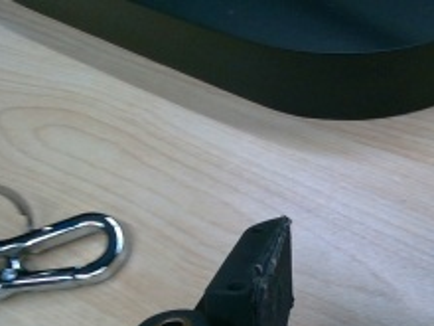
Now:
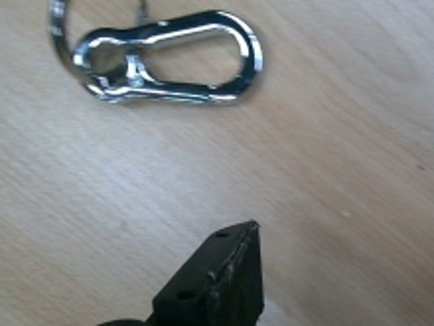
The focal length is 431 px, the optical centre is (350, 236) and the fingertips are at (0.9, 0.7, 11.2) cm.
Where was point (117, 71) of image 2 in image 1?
out of view
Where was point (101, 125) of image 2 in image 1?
out of view
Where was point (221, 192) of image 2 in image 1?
out of view
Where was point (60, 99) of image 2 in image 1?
out of view
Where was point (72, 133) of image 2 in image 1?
out of view
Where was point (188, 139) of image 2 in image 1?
[55, 319]
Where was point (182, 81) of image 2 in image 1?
[51, 268]
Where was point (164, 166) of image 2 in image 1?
out of view
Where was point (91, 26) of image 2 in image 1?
out of view
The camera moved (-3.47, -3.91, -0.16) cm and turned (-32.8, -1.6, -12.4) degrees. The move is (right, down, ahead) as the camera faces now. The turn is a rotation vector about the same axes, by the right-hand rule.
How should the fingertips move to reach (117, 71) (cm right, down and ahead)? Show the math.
Same point in image 1: out of view, so can't triangulate
Estimated depth ≈ 11.3 cm
Right of the camera = (x − centre x) × depth / focal length = (117 − 350) × 11.3 / 431 = -6.1 cm
Down from the camera = (y − centre y) × depth / focal length = (71 − 236) × 11.3 / 431 = -4.3 cm
Offset = (right, down, depth) − fingertips = (-6.1, -4.3, 11.3) − (0.9, 0.7, 11.2) = (-7.0, -5.0, 0.1) cm
Would the fingertips close on that exact spot? no
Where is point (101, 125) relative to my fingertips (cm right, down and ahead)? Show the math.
Same point in image 1: out of view, so can't triangulate
Estimated depth ≈ 12.0 cm
Right of the camera = (x − centre x) × depth / focal length = (101 − 350) × 12.0 / 431 = -6.9 cm
Down from the camera = (y − centre y) × depth / focal length = (125 − 236) × 12.0 / 431 = -3.1 cm
Offset = (right, down, depth) − fingertips = (-6.9, -3.1, 12.0) − (0.9, 0.7, 11.2) = (-7.8, -3.8, 0.8) cm
Would the fingertips close on that exact spot? no
